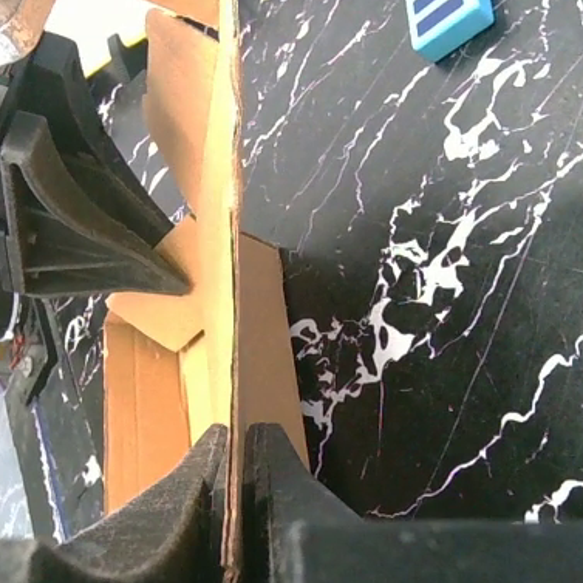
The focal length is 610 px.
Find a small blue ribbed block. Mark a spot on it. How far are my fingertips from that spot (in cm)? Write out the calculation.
Where the fingertips would meet: pixel (243, 434), depth ≈ 14.9 cm
Small blue ribbed block: pixel (449, 19), depth ≈ 23.0 cm
Ahead = object depth - fingertip depth = 23.0 - 14.9 = 8.1 cm
Right of the fingertips ≈ 7.4 cm
Down from the fingertips ≈ -14.9 cm
Total distance = sqrt(ahead^2 + right^2 + down^2) = sqrt(8.1^2 + 7.4^2 + (-14.9)^2) = 18.5 cm
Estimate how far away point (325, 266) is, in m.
0.285
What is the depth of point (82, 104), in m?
0.247
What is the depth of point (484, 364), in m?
0.219
